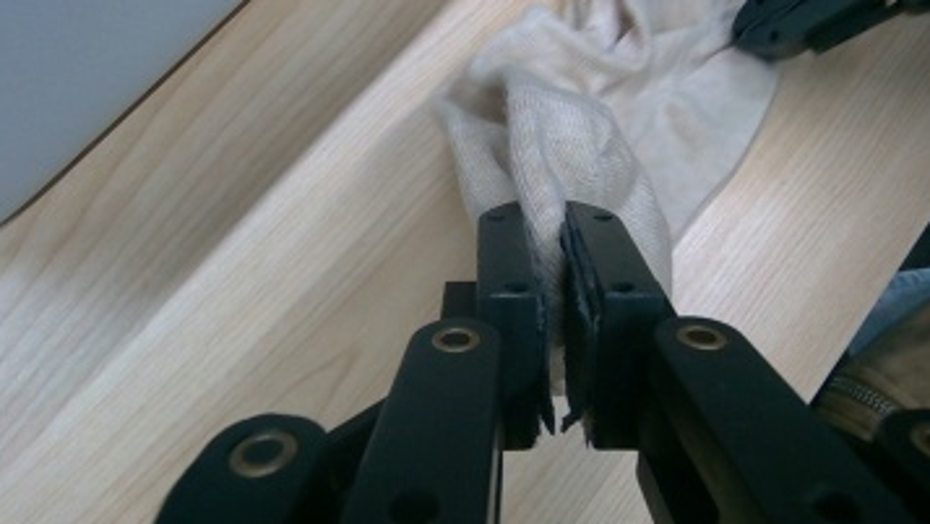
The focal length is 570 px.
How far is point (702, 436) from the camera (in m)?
0.060
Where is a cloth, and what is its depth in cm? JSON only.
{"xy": [545, 126], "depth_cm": 12.7}
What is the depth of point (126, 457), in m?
0.154
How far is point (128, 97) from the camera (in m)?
0.155
